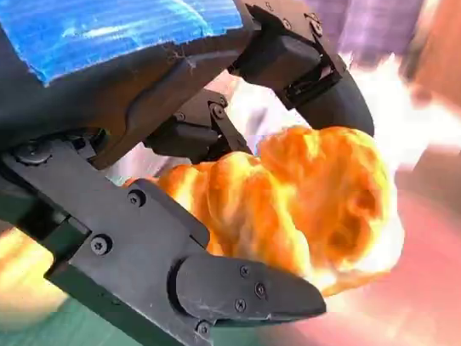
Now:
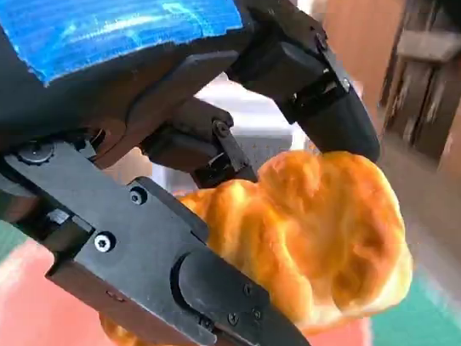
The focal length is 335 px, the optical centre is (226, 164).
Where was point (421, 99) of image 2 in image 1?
out of view
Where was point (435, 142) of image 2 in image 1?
out of view
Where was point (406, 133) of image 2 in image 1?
out of view
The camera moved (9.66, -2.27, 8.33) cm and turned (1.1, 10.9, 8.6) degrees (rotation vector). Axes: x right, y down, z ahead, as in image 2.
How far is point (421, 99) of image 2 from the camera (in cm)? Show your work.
In image 1: out of view, so can't triangulate
Depth ≈ 229.7 cm
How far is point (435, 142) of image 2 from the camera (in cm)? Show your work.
In image 1: out of view, so can't triangulate
Depth ≈ 221.0 cm
